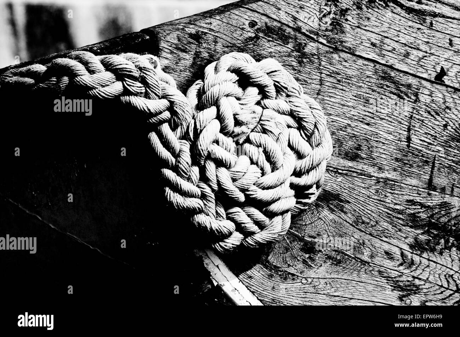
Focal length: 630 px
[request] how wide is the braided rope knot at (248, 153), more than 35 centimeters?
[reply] No
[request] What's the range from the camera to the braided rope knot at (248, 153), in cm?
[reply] 104.4
